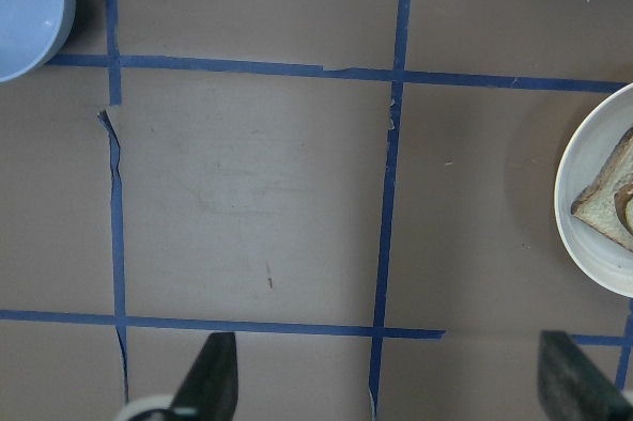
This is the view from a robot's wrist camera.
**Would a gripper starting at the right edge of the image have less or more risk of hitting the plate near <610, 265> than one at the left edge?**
more

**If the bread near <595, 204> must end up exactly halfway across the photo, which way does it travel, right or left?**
left

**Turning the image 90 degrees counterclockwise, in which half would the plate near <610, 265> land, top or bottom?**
top

